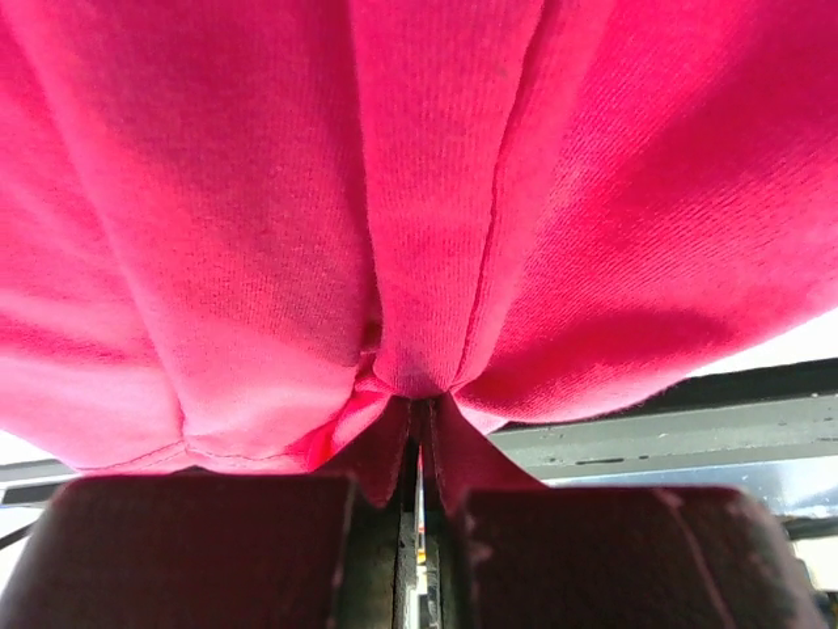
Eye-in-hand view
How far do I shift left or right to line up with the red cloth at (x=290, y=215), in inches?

left by 1

